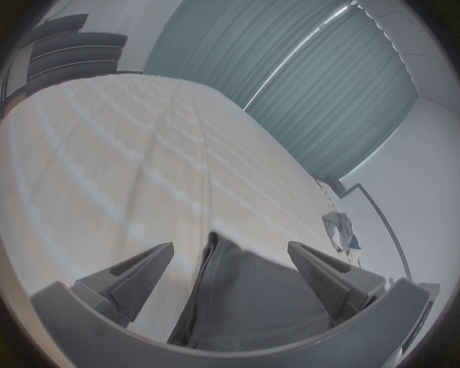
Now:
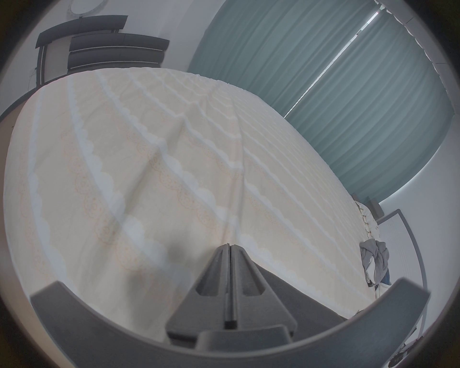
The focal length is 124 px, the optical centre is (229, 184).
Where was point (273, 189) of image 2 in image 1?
[235, 182]
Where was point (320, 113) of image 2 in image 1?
[279, 103]
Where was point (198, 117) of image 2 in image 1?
[164, 126]
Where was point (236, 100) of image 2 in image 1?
[197, 100]
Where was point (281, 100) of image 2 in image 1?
[241, 92]
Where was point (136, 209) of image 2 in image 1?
[135, 215]
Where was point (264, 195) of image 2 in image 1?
[228, 188]
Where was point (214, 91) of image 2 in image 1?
[176, 93]
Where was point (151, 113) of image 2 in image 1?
[123, 129]
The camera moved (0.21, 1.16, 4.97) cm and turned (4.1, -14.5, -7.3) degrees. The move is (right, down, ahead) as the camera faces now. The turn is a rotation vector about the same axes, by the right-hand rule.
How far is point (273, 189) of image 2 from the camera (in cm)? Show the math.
In image 1: (235, 182)
Lens distortion: small
Without the rotation = (235, 182) rotated by (-4.1, 14.5, 7.3) degrees = (267, 194)
Disparity in x = 267 - 273 = -6 px, too small to triangulate
Estimated depth ≈ 22.1 cm
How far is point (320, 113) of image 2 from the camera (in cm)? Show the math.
In image 1: (279, 103)
Lens distortion: too large to triangulate
Estimated depth ≈ 102.2 cm
